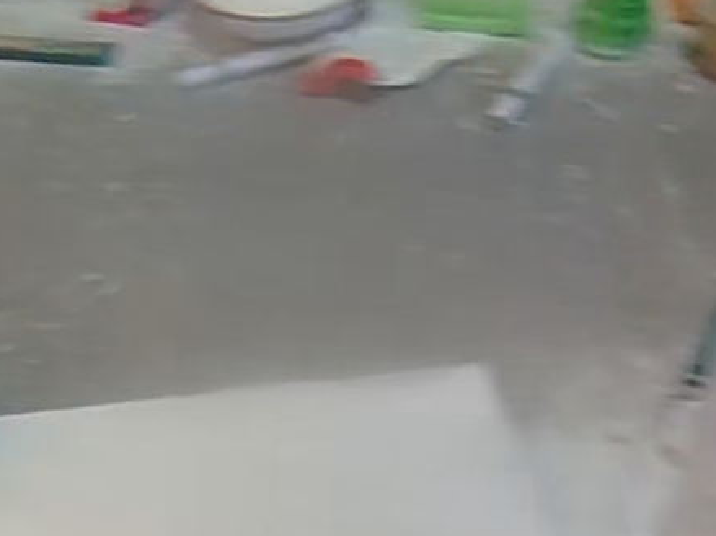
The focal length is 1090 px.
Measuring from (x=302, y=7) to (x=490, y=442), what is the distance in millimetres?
478

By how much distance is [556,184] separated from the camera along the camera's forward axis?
2.555ft

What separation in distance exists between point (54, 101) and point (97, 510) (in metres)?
0.416

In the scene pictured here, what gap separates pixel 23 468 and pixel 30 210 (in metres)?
0.242

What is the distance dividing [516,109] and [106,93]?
0.324 m

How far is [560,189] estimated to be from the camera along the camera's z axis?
0.775 metres

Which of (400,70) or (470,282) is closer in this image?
(470,282)

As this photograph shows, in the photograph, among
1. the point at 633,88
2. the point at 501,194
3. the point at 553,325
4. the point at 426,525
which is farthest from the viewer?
the point at 633,88

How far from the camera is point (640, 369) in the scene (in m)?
0.632

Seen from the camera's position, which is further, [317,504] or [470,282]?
[470,282]

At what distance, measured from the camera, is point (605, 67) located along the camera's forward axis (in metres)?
0.882

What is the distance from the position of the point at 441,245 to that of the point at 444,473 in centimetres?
20.4

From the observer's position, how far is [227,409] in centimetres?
57.7

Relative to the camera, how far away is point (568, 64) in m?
0.890

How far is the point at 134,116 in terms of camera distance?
0.842 m

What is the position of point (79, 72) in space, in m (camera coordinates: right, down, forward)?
(-0.230, -0.161, 0.887)

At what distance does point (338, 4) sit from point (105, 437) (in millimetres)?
489

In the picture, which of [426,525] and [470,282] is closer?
[426,525]

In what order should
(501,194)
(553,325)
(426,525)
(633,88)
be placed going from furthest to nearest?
(633,88) > (501,194) > (553,325) > (426,525)

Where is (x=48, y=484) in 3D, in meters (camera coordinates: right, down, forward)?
(-0.158, 0.111, 0.549)

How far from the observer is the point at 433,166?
0.785 meters

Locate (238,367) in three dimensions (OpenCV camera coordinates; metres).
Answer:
(-0.069, 0.058, 0.628)

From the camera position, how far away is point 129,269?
696 millimetres
